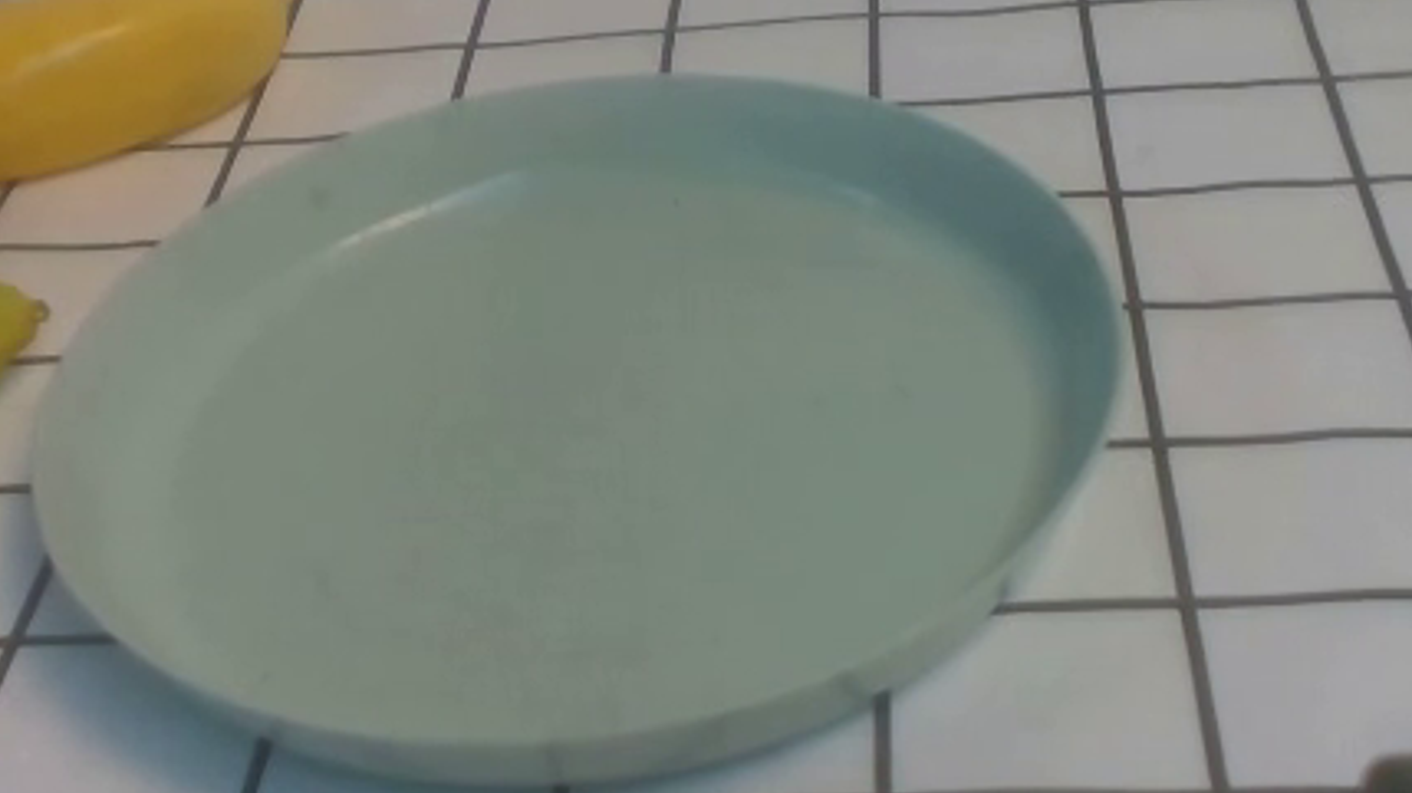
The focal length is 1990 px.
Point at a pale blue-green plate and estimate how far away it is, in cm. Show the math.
Position in the image: (567, 432)
Endpoints: (43, 523), (1118, 344)
Apparent span = sqrt((1118 - 43)^2 + (523 - 344)^2) = 1090 px
Actual span: about 18.8 cm
Depth = focal length * actual span / apparent span = 1990 * 18.8 / 1090 = 34.3 cm
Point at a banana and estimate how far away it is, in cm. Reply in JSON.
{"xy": [41, 83], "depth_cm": 44.5}
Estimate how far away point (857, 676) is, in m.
0.30
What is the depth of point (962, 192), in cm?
40.3
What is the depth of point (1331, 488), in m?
0.34
